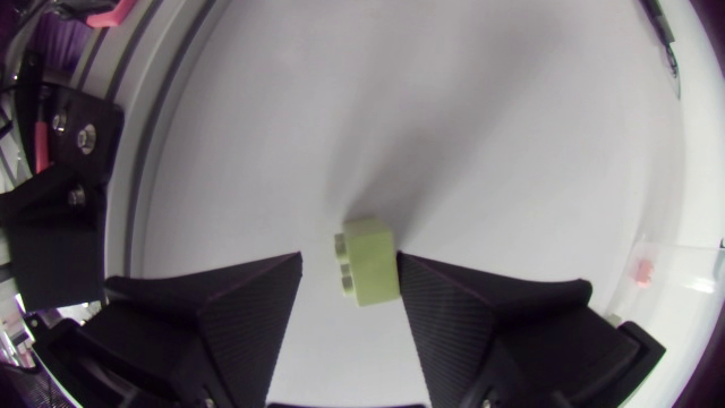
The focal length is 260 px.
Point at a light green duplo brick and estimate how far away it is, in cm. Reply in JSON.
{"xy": [368, 263], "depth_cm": 10.0}
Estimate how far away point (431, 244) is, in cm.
13.5
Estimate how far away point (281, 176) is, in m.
0.126
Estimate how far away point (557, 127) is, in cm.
13.9
